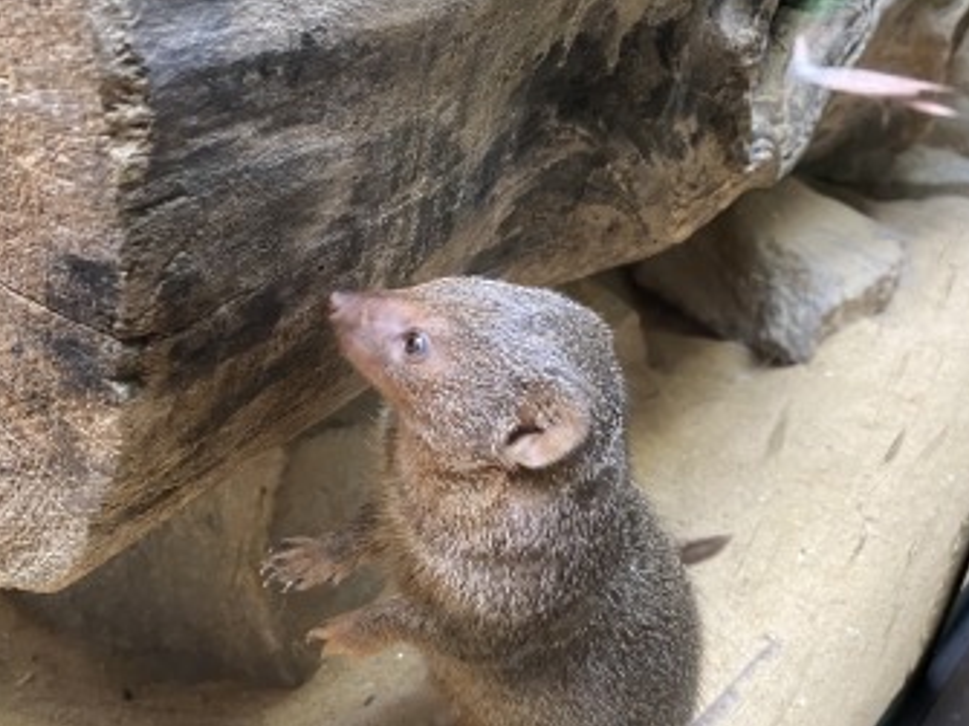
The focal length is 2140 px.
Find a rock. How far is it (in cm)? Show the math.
Position in the image: (779, 270)
Edge pixels: (640, 284), (901, 258)
Size in the image = √((901 - 640)² + (284 - 258)²) = 262 px
Actual size ≈ 11.5 cm
Distance from the camera = focal length · actual size / size in the image = 2140 · 11.5 / 262 = 93.9 cm
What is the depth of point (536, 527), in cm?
59.0
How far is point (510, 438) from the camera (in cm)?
57.6
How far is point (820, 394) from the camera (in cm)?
89.6
